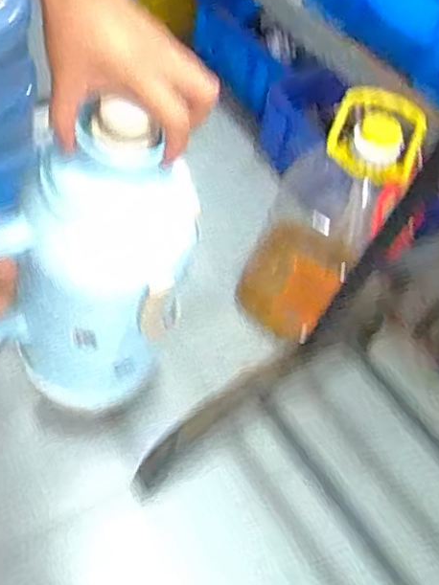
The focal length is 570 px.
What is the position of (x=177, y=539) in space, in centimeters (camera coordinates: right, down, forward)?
(-5.7, 30.3, 75.8)

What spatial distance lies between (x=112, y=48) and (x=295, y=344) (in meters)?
0.546

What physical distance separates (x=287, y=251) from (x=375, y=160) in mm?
192

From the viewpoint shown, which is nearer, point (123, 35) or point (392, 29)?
point (123, 35)

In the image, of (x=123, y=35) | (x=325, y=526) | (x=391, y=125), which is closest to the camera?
(x=123, y=35)

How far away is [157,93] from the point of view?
12.99 inches

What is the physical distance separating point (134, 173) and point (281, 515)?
0.512m

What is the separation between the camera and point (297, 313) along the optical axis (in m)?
0.767

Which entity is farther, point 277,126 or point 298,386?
point 277,126

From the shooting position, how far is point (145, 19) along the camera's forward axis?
0.324 metres

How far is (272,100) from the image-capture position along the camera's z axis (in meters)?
0.878

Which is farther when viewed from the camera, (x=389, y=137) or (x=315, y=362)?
(x=315, y=362)

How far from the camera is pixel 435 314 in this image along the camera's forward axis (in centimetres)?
82.2

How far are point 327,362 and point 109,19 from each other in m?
0.560

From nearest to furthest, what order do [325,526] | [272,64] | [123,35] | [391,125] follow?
[123,35] < [391,125] < [325,526] < [272,64]

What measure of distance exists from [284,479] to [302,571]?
96 mm

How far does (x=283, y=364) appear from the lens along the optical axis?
31.44 inches

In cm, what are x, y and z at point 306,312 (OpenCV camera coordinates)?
(10.6, 2.1, 75.4)

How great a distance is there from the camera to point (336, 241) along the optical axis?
2.225 feet

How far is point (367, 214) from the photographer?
644 mm

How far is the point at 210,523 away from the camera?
0.750 meters

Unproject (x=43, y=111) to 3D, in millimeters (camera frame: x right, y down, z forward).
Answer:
(-243, -252, 744)

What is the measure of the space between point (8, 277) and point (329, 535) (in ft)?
1.687
